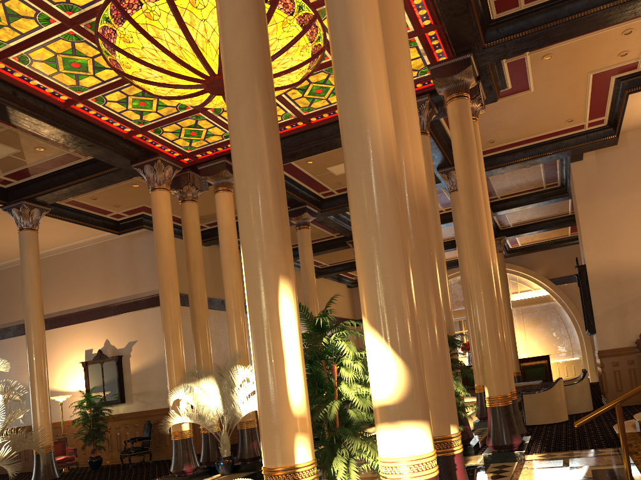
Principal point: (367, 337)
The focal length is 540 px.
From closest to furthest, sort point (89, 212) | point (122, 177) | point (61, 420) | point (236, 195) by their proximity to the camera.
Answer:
1. point (236, 195)
2. point (122, 177)
3. point (89, 212)
4. point (61, 420)

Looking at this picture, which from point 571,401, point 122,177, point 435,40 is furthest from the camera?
point 571,401

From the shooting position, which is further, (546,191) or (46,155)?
(546,191)

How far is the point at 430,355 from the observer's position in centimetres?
404

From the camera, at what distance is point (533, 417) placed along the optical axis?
36.2ft

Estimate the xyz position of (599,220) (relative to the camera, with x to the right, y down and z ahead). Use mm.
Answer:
(5538, -2735, 12824)

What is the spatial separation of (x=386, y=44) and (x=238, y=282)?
678 cm

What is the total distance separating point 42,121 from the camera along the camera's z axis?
821cm

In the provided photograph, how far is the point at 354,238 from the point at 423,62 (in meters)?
6.31

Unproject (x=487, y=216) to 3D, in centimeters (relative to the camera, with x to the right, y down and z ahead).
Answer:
(196, -193, 870)

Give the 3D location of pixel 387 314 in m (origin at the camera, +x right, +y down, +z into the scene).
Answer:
(0.14, -0.13, 3.29)

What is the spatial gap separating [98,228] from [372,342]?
1231 cm

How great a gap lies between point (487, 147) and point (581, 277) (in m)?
3.83

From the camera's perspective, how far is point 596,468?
6.43 m

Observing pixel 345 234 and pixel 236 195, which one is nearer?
pixel 236 195

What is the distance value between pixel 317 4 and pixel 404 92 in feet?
11.8

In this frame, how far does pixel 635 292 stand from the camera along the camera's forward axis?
41.1 ft

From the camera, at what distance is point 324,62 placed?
815cm

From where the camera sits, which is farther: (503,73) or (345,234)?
(345,234)

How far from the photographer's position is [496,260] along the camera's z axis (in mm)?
8684

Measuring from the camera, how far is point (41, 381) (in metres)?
11.0

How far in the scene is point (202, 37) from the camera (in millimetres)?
6543

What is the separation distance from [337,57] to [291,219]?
10432 millimetres
